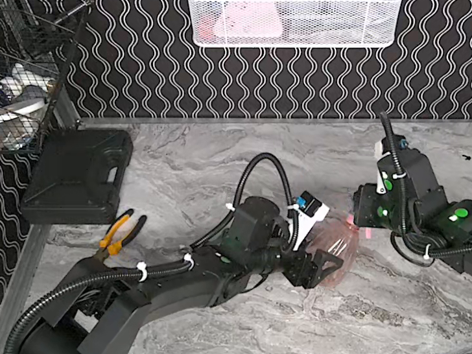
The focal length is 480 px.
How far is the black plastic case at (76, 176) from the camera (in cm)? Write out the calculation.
True size ~ 19.4 cm
Opposite edges: (30, 176), (123, 176)
Size in the image = 123 - 30 = 93 px
Distance = focal length * true size / size in the image = 480 * 19.4 / 93 = 100.1 cm
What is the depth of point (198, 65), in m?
1.148
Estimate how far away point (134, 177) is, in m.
1.122
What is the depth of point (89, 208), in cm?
100.1
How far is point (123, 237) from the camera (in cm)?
100.6
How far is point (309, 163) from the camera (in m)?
1.142
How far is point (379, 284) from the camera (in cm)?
95.4
